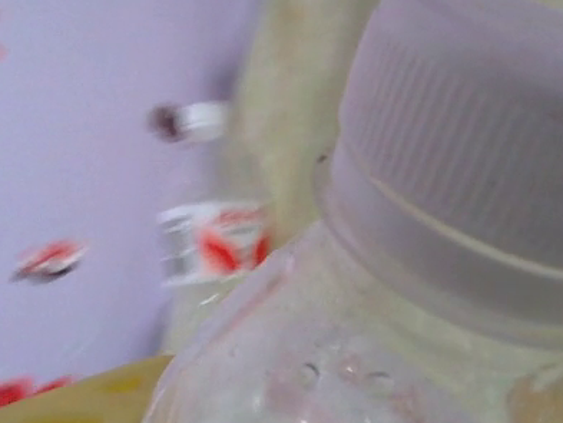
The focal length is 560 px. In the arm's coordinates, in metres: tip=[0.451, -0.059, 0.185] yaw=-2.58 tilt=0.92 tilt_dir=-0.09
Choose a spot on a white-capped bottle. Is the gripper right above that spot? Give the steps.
White-capped bottle: pixel (527, 161)
Spot straight below the gripper: (349, 377)
Gap right in the picture ~ 0.033 m
Gap up in the picture ~ 0.034 m
Picture right, in the arm's axes = (cos(yaw), sin(yaw)) = (cos(-2.58), sin(-2.58)) = (-0.846, -0.533)
Picture up, in the arm's axes = (-sin(yaw), cos(yaw)) = (0.533, -0.846)
Move = gap right * picture right + gap up * picture up = 0.033 * (-0.846, -0.533) + 0.034 * (0.533, -0.846) = (-0.010, -0.046) m
Target = tip + move = (0.451, -0.059) + (-0.010, -0.046) = (0.441, -0.105) m
Length of the move = sqrt((-0.010)**2 + (-0.046)**2) = 0.047 m
Lined up (within 0.02 m)? 0.047 >= 0.02, so no
